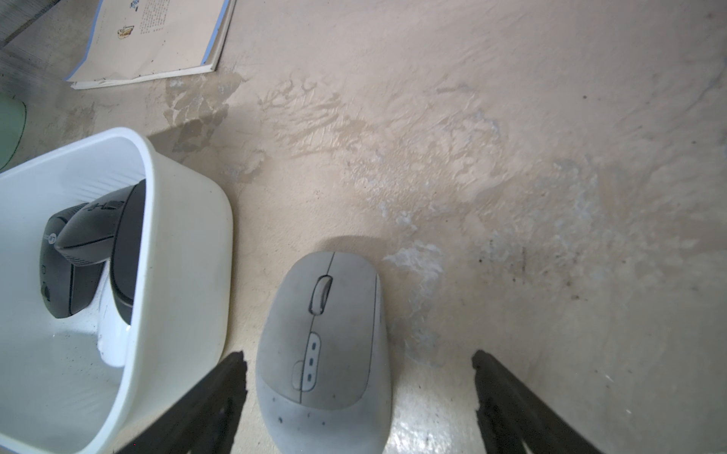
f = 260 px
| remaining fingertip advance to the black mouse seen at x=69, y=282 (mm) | 118 |
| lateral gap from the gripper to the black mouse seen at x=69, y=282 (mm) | 262 to the left |
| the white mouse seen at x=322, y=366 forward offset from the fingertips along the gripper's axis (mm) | 13 |
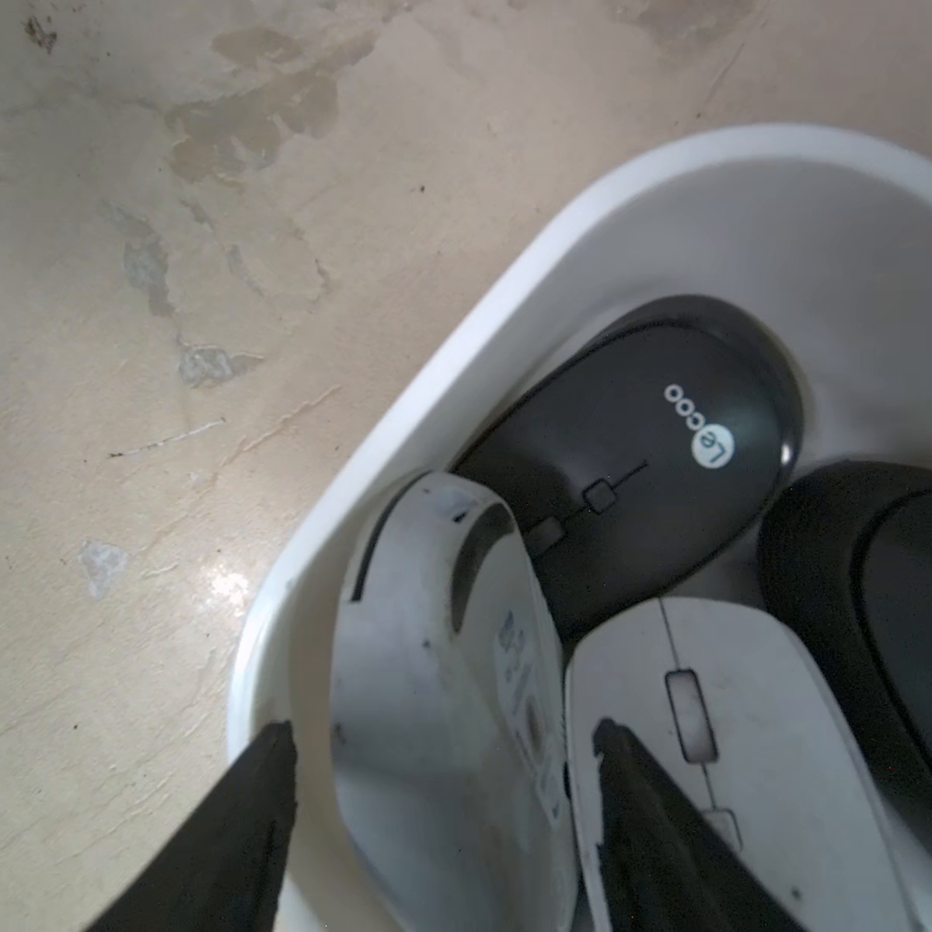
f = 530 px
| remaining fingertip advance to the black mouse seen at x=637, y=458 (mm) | 51 |
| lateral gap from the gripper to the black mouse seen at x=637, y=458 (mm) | 45 to the right |
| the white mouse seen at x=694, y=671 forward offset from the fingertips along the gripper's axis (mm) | 24 |
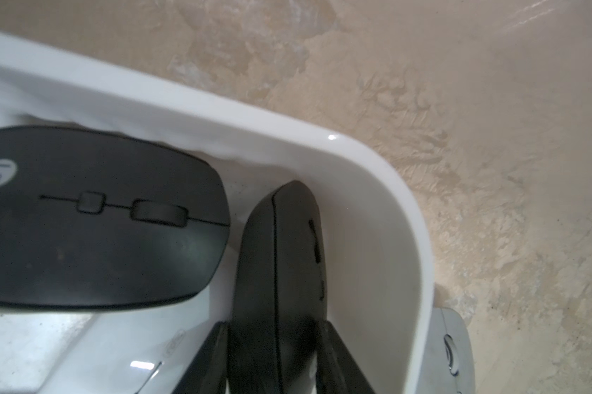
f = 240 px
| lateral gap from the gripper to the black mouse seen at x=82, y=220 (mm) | 58 to the left |
